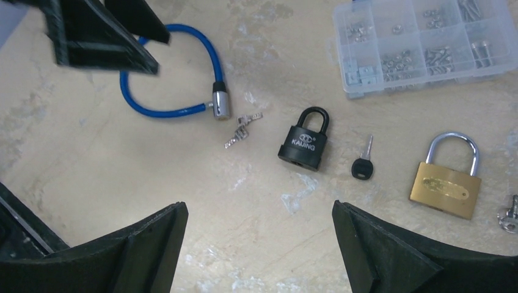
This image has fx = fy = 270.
- How far does the hand have to reach forward to get level with the black padlock at (301, 151)?
- Roughly 17.4 centimetres.
- Say how far the tool tip is from the brass padlock at (445, 189).
- Roughly 27.2 centimetres.
- The gripper tips — how far from the small key at (240, 133)?
- Roughly 27.1 centimetres.
- Identify whether the black padlock at (301, 151) is left or right of the gripper in the image.
- Right.
